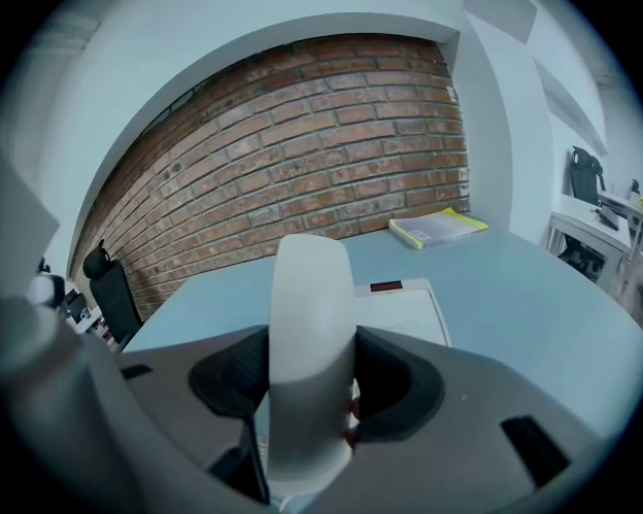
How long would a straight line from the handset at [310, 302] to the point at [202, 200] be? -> 628 mm.
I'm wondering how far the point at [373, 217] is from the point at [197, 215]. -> 661 mm.
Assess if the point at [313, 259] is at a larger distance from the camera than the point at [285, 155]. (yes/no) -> No.
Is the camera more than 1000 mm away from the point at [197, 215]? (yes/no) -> No.
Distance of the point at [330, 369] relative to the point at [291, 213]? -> 489 mm.
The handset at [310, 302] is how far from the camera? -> 78 mm.
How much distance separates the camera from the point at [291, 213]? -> 503 mm.
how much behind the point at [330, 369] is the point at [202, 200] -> 395 mm.
